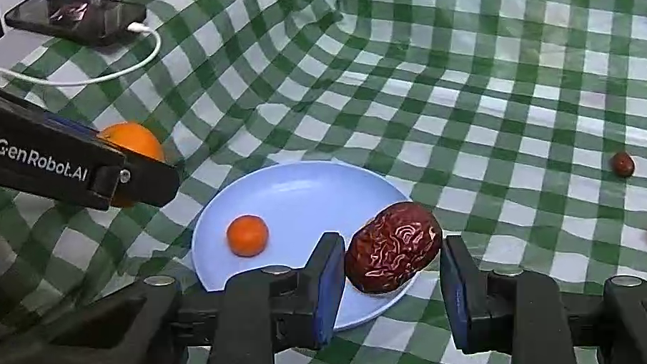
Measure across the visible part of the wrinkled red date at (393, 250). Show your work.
True span ~ 1.9 cm
Opposite edges: (369, 220), (414, 275)
Apparent span = sqrt((414 - 369)**2 + (275 - 220)**2) = 71 px
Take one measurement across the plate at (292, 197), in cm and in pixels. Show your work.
True span ~ 19.5 cm
Opposite edges: (192, 242), (395, 186)
Apparent span = sqrt((395 - 192)**2 + (242 - 186)**2) = 211 px
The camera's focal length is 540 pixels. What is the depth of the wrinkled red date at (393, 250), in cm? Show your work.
Distance from the camera = focal length * true span / apparent span = 540 * 1.9 / 71 = 14.5 cm
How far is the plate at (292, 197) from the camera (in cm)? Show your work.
Distance from the camera = focal length * true span / apparent span = 540 * 19.5 / 211 = 49.9 cm
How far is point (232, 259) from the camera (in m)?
0.44
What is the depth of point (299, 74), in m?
0.69
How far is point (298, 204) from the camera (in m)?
0.50
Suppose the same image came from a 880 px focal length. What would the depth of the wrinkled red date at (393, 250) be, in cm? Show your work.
Distance from the camera = focal length * true span / apparent span = 880 * 1.9 / 71 = 23.5 cm
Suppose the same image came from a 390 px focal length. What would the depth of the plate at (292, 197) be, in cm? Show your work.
Distance from the camera = focal length * true span / apparent span = 390 * 19.5 / 211 = 36.0 cm
